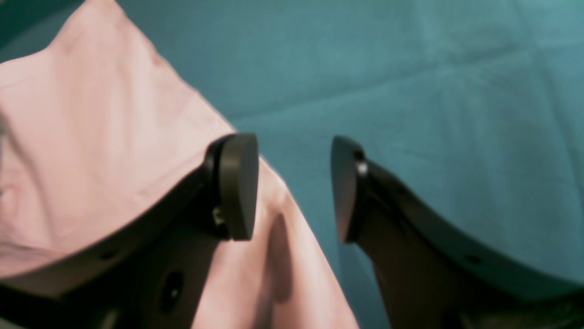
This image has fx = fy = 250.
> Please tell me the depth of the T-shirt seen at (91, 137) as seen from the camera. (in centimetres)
22.2
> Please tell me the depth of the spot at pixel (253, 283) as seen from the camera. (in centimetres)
18.4
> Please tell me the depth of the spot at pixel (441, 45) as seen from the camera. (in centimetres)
21.5
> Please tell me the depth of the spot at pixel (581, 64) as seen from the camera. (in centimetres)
19.4
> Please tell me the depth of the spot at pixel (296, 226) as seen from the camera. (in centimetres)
18.7
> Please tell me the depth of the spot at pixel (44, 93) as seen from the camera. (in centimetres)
23.6
